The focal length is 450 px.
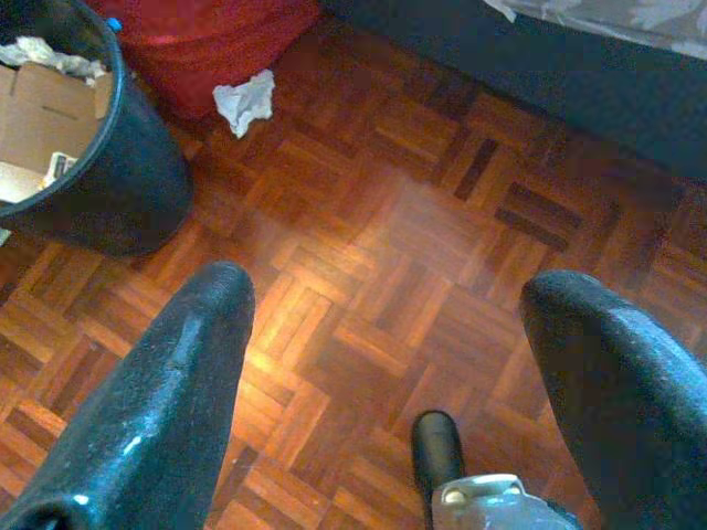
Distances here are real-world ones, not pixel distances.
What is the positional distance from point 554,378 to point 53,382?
0.813 m

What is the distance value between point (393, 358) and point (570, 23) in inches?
19.57

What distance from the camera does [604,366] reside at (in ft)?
0.232

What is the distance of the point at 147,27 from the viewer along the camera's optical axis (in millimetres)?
590

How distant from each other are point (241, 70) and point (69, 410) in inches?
23.97

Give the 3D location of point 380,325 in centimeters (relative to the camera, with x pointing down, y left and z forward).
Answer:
(9.4, -3.6, 68.5)

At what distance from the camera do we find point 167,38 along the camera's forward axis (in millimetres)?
612

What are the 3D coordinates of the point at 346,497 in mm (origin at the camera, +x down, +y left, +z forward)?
(333, 15, 631)

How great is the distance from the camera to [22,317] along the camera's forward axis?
2.380 feet

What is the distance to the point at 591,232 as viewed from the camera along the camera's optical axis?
703mm

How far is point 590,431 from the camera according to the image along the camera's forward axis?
3.00 inches

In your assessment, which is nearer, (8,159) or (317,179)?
(8,159)

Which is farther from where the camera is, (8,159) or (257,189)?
(257,189)

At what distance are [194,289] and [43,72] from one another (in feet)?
2.194

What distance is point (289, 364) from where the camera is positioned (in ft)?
2.225

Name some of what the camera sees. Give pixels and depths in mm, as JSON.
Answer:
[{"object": "round black waste bin", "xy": [99, 165], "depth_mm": 467}, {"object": "crumpled white tissue", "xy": [245, 102], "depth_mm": 761}, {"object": "dark parquet floor", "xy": [386, 221], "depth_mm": 726}]

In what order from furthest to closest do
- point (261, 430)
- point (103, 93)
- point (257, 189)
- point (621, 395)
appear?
point (257, 189) > point (261, 430) > point (103, 93) > point (621, 395)

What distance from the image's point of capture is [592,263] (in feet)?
2.266
